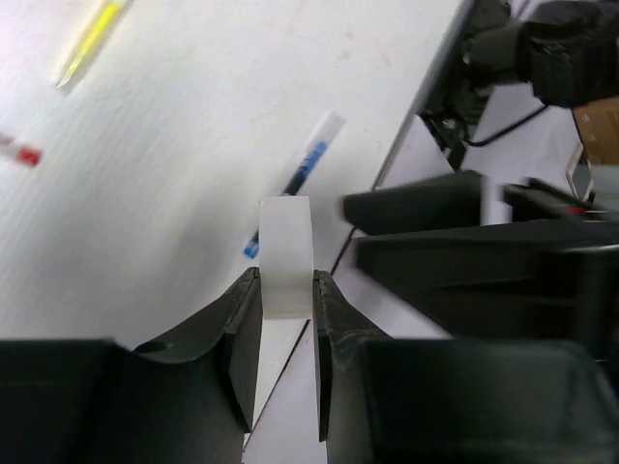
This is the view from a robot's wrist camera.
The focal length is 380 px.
What's the camera's distance to the spot at x=22, y=334? 20.9 centimetres.
What's the camera's distance to the spot at x=106, y=137? 21.6 centimetres.
What's the camera's distance to the spot at x=210, y=43? 24.3 centimetres.
What's the camera's distance to the spot at x=405, y=165? 39.9 centimetres.
